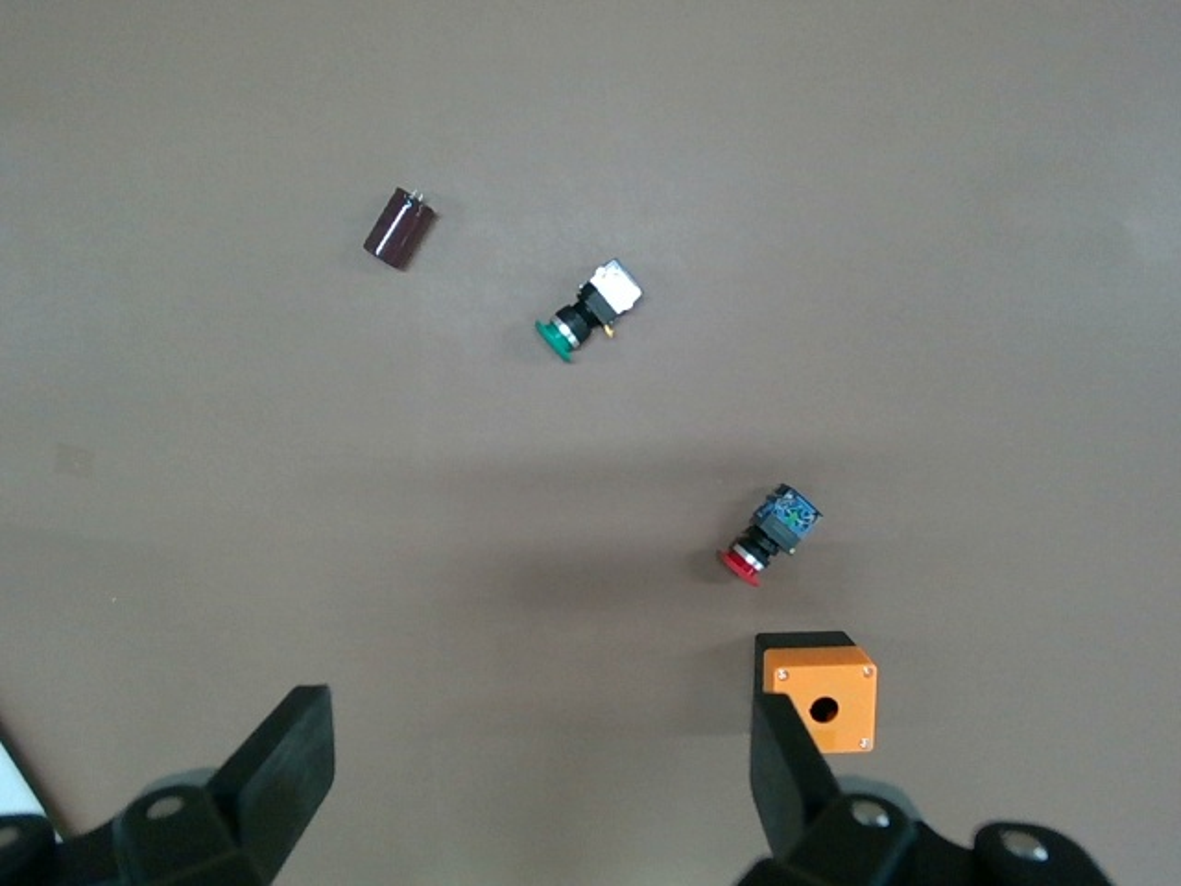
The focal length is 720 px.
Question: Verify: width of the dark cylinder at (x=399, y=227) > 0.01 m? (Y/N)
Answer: Y

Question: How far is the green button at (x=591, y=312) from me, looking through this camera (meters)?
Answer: 0.522 m

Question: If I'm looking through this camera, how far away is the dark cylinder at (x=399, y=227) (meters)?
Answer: 0.511 m

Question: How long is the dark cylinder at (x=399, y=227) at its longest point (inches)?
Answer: 2.1 in

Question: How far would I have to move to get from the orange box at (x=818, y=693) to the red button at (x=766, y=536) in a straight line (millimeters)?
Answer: 122 mm

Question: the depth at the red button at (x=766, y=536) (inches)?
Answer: 21.8 in

